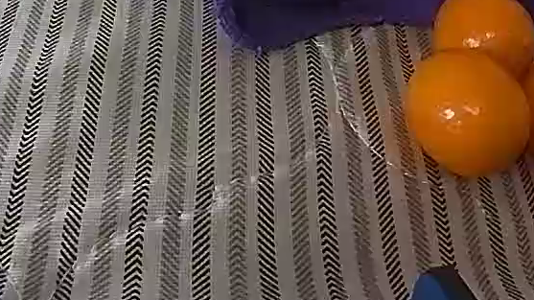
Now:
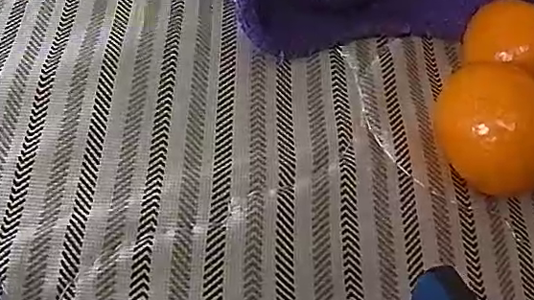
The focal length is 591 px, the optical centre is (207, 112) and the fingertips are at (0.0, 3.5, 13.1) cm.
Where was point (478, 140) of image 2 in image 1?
[446, 124]
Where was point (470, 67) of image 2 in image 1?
[439, 54]
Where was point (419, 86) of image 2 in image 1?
[392, 73]
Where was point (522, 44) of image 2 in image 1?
[489, 31]
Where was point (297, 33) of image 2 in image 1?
[273, 28]
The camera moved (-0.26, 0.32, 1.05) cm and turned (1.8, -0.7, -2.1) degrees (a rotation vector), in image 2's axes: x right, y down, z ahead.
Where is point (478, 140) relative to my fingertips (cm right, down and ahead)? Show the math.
Same point in image 1: (446, 124)
Lens distortion: too large to triangulate
Depth by eye ~ 13.0 cm
Right of the camera ~ 6.5 cm
Down from the camera ~ 0.6 cm
Offset = (right, down, depth) - fingertips = (6.5, 0.6, 13.0) - (0.0, 3.5, 13.1) = (6.5, -2.9, -0.1) cm
Would closing now pinch that exact spot? no
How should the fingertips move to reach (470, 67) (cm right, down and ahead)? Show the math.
Same point in image 1: (439, 54)
Lens distortion: too large to triangulate
Depth by eye ~ 13.9 cm
Right of the camera ~ 6.7 cm
Down from the camera ~ -1.2 cm
Offset = (right, down, depth) - fingertips = (6.7, -1.2, 13.9) - (0.0, 3.5, 13.1) = (6.7, -4.7, 0.8) cm
Would closing now pinch that exact spot? no
